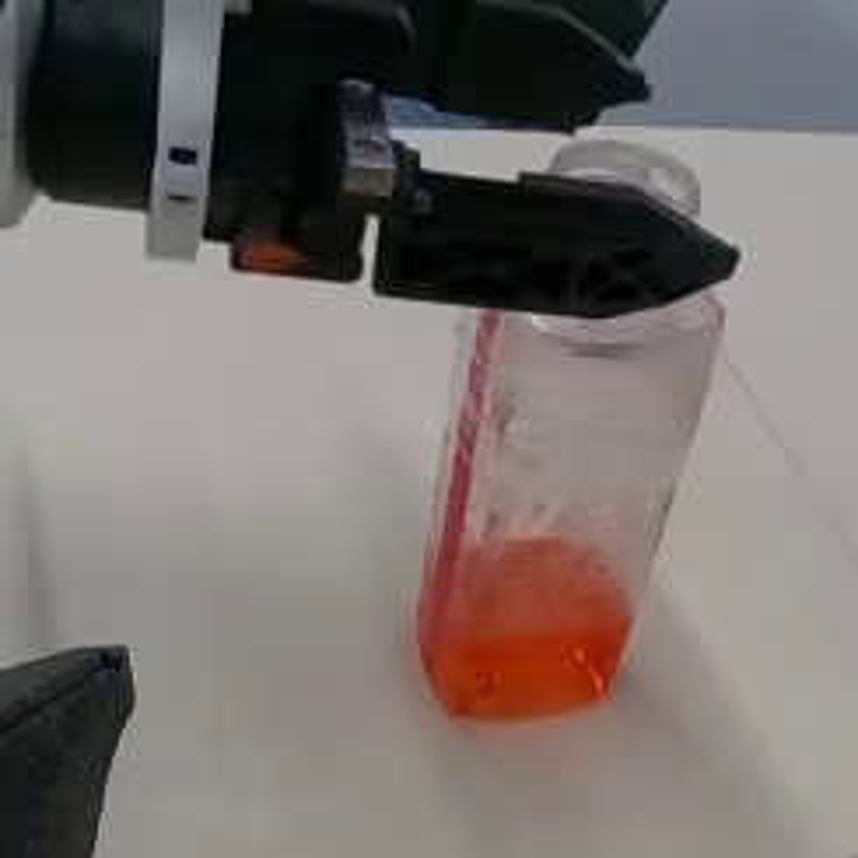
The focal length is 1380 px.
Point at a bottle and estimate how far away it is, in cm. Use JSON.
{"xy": [583, 411], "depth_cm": 31.5}
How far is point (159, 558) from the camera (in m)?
0.415
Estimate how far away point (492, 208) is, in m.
0.273
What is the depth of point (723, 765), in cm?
38.9
